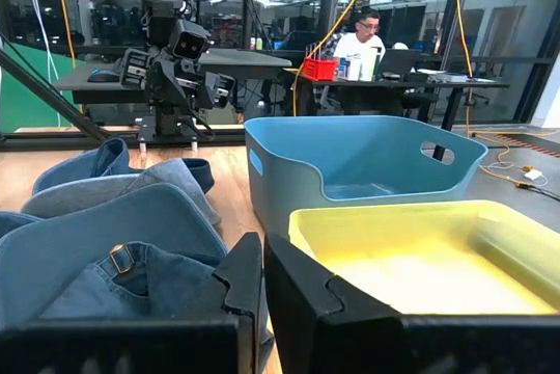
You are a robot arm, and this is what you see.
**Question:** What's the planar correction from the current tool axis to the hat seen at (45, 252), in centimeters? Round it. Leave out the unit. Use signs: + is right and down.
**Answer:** (-15, +8)

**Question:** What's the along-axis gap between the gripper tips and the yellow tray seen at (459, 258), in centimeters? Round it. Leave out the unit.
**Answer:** 24

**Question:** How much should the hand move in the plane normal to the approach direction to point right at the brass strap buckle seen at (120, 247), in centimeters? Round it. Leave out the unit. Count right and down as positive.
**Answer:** (-10, +9)

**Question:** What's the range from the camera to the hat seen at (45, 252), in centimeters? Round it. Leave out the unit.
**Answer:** 25

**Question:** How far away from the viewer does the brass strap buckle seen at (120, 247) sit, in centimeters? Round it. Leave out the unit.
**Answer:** 27

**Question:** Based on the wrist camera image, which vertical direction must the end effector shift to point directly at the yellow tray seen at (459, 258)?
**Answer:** down

